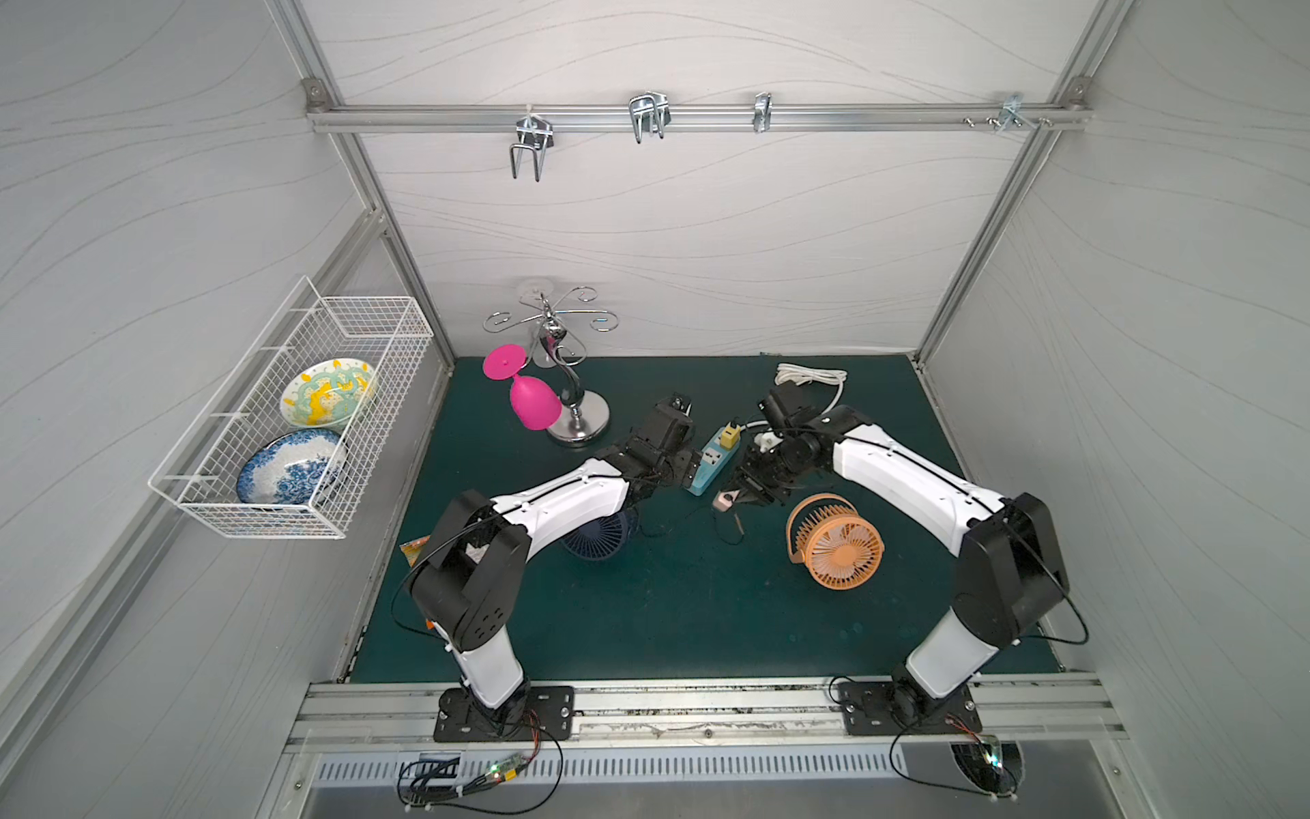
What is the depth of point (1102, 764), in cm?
71.5
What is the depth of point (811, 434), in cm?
63.1
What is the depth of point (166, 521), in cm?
53.1
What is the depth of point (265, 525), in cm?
57.5
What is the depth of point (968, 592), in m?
0.48
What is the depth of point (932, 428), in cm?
111.5
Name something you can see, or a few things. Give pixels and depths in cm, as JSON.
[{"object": "blue white patterned plate", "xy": [286, 469], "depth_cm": 63.7}, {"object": "chrome glass holder stand", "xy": [584, 415], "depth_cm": 111.9}, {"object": "small flat metal hook", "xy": [761, 118], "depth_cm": 80.0}, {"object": "black cable bundle with board", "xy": [428, 785], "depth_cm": 70.0}, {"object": "aluminium front frame rail", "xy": [337, 719], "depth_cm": 76.0}, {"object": "black right base cable", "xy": [988, 796], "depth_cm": 69.2}]
